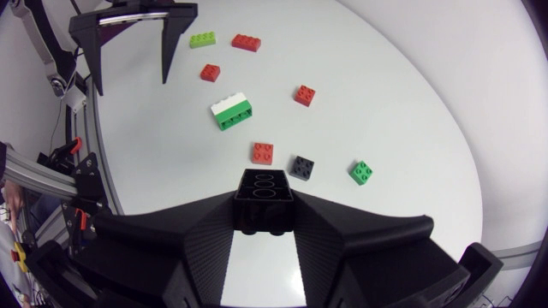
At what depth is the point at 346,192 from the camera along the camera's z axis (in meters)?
0.319

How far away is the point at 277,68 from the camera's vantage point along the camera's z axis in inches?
16.10

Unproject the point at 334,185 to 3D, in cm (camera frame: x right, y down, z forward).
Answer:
(11.8, 7.2, 32.3)

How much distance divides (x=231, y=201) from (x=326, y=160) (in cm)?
26.5

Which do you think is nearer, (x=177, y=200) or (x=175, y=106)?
(x=177, y=200)

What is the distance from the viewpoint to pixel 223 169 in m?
0.322

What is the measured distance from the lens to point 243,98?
1.109 feet

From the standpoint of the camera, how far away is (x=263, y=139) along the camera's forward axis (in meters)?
0.346

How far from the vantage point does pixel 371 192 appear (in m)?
0.320

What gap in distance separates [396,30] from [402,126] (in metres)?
0.367

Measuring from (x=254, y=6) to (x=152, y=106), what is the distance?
43.8 centimetres

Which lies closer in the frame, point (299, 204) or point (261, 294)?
point (299, 204)

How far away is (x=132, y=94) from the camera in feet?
1.209

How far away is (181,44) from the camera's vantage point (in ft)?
1.411

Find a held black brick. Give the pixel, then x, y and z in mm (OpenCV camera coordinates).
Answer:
(264, 201), at (-1, 30, 100)

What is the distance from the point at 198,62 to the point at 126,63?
0.769 ft

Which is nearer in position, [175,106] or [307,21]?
[175,106]

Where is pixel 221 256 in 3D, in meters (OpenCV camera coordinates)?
(-0.021, 0.053, 0.079)
